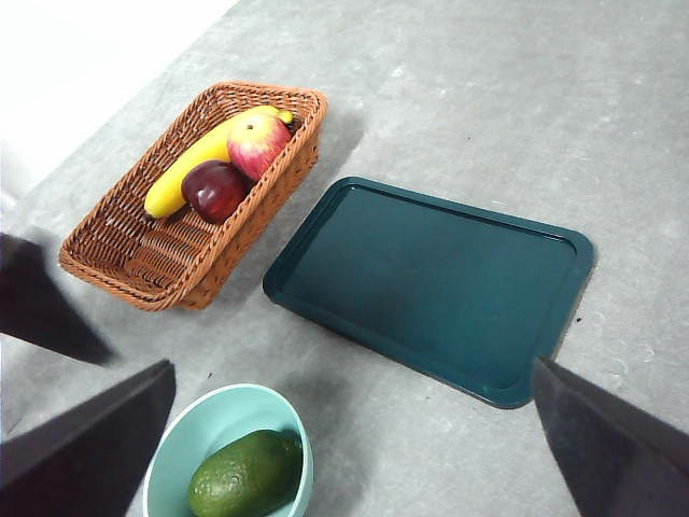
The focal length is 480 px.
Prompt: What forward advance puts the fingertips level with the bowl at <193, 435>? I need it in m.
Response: 0.185 m

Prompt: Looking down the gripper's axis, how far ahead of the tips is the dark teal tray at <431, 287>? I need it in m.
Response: 0.280 m

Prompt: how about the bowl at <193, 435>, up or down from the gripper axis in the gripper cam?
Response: Down

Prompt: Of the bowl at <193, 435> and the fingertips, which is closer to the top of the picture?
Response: The fingertips

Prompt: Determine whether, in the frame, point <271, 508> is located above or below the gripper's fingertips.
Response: Below

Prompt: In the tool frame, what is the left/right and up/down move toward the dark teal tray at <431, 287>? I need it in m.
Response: 0.068 m to the right, 0.105 m down

